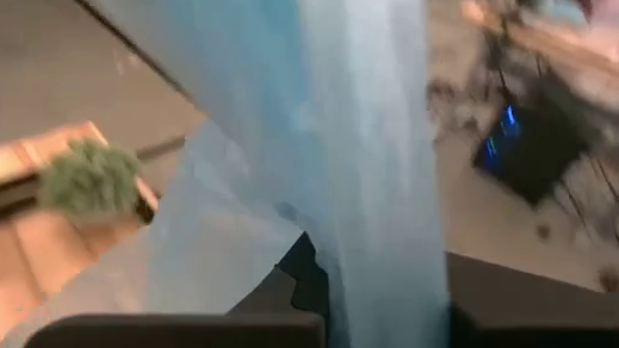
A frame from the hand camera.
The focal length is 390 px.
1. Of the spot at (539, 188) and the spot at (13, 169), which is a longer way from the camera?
Of the spot at (539, 188) and the spot at (13, 169), the one sitting further away is the spot at (539, 188).
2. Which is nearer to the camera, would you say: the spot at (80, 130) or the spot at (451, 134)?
From the camera's viewpoint, the closer of the spot at (80, 130) and the spot at (451, 134) is the spot at (80, 130).
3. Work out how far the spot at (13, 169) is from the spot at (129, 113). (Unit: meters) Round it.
The straight-line distance between the spot at (13, 169) and the spot at (129, 113) is 1.6 meters.
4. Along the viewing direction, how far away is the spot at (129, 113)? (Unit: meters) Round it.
In camera coordinates, the spot at (129, 113) has a depth of 2.1 meters.
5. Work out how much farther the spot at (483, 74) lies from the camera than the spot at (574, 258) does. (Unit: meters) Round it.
Subtracting the depth of the spot at (574, 258) from that of the spot at (483, 74) gives 0.4 meters.
